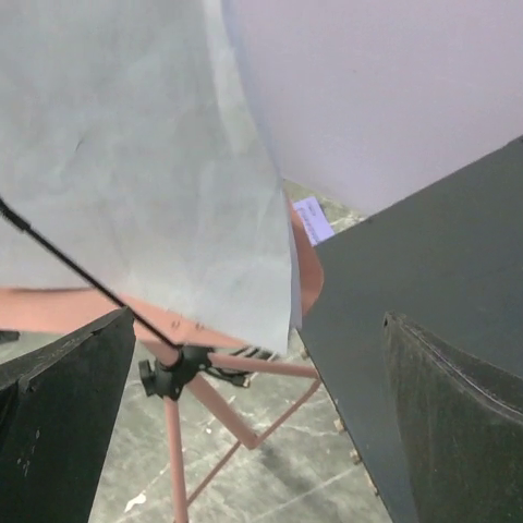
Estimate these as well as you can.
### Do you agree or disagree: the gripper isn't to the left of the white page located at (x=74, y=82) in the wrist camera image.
agree

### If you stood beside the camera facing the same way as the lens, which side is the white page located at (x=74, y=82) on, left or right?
left

